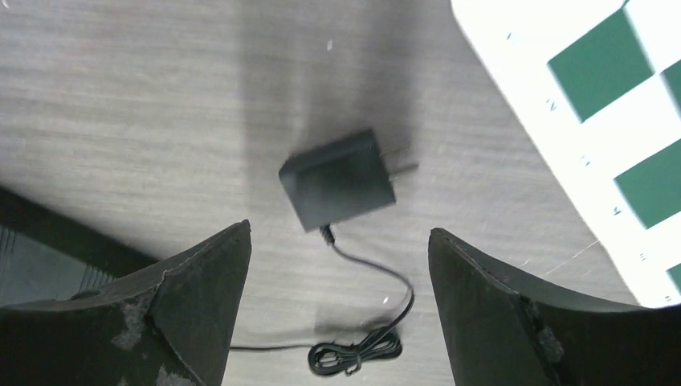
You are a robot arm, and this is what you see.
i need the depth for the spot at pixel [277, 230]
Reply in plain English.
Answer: The spot at pixel [277, 230] has a depth from the camera of 0.205 meters.
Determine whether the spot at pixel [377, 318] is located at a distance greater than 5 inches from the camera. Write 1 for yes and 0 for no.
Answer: 1
